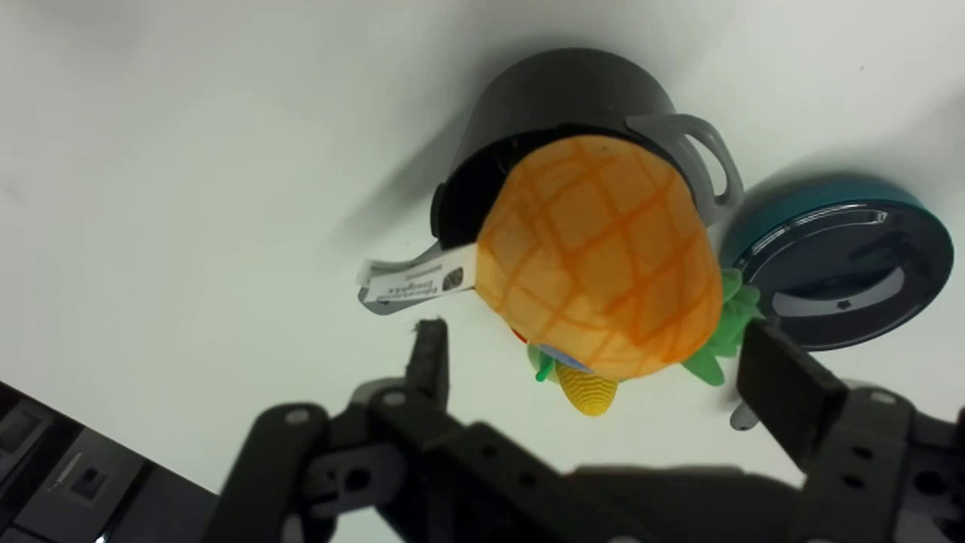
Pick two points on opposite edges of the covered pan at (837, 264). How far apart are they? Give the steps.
Physical span ~ 11.6 cm
Opposite edges: (763, 183), (908, 320)
Span in the image = sqrt((908 - 763)**2 + (320 - 183)**2) = 199 px
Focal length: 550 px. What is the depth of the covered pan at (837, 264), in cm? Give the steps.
Depth = focal length * physical span / span in the image = 550 * 11.6 / 199 = 32.1 cm
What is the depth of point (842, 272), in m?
0.31
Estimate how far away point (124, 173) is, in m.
0.36
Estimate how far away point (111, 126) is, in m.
0.34
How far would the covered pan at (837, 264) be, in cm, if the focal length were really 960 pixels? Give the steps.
Depth = focal length * physical span / span in the image = 960 * 11.6 / 199 = 56.0 cm
